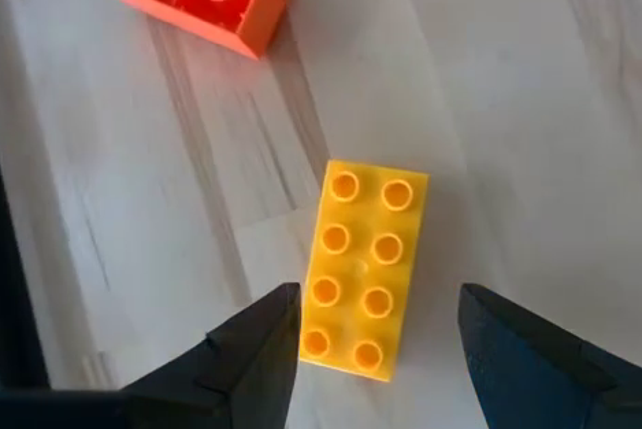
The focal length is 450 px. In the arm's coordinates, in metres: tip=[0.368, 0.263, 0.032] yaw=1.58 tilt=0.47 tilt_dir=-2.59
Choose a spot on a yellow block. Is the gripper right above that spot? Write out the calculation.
Yellow block: at (364, 269)
Spot straight below the gripper: (401, 296)
Gap right in the picture ≈ -0.011 m
Gap up in the picture ≈ 0.007 m
Picture right, in the arm's axes = (cos(yaw), sin(yaw)) = (cos(1.58), sin(1.58)) = (-0.009, 1.000)
Picture up, in the arm's axes = (-sin(yaw), cos(yaw)) = (-1.000, -0.009)
Move = gap right × picture right + gap up × picture up = -0.011 × (-0.009, 1.000) + 0.007 × (-1.000, -0.009) = (-0.007, -0.011) m
Target = tip + move = (0.368, 0.263) + (-0.007, -0.011) = (0.361, 0.252) m
Length of the move = √((-0.007)² + (-0.011)²) = 0.013 m
Lined up (within 0.02 m)? 0.013 < 0.02, so yes
